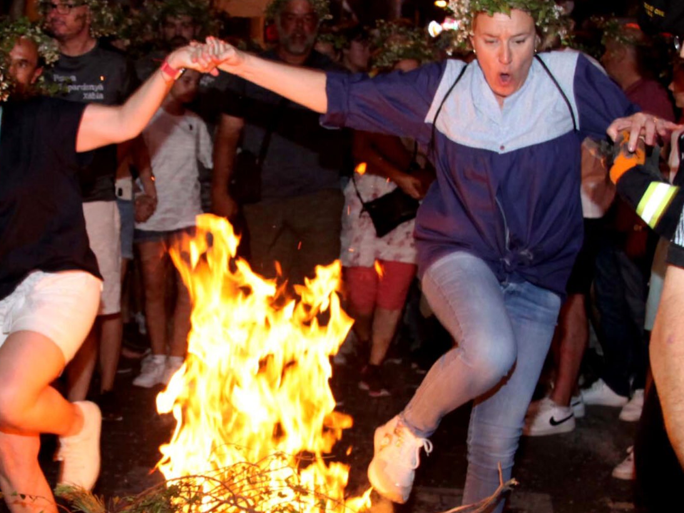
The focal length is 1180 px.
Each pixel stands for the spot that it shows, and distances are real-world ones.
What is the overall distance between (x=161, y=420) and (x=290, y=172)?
2159mm

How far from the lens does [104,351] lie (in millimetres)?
7785

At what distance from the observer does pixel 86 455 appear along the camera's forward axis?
4.81 meters

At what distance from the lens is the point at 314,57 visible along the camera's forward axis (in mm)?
8601

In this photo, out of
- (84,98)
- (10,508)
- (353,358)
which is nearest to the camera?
(10,508)

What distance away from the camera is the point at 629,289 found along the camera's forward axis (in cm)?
777

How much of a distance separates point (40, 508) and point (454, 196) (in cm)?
209

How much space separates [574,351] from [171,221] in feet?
9.28

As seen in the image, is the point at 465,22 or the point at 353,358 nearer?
the point at 465,22

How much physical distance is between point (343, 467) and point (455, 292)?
82cm

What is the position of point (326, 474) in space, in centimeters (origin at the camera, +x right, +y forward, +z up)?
(-7, 471, -86)

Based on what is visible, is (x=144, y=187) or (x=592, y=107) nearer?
(x=592, y=107)

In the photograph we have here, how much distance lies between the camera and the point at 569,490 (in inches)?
251

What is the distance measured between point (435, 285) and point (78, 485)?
1.70m

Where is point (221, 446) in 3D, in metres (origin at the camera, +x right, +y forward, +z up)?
(-0.48, 4.73, -0.76)

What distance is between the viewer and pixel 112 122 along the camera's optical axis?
4.78 metres

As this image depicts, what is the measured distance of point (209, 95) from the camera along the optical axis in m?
8.43

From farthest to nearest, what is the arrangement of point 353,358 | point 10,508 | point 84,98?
point 353,358
point 84,98
point 10,508

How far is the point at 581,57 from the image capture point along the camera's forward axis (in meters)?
5.07

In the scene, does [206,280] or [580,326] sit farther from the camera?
[580,326]

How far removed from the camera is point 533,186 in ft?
16.0

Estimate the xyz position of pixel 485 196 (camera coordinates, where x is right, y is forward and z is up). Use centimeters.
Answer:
(57, 487, 25)

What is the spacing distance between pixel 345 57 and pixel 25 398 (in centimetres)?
744
